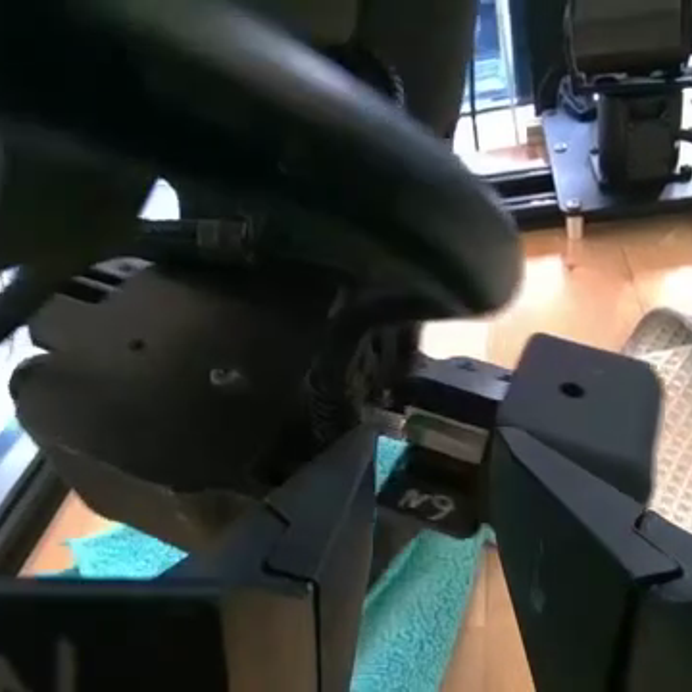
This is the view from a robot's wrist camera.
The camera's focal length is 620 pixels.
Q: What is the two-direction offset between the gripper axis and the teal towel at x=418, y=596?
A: 0.2 in right, 5.0 in down
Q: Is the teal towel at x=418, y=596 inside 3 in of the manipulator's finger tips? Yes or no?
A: no
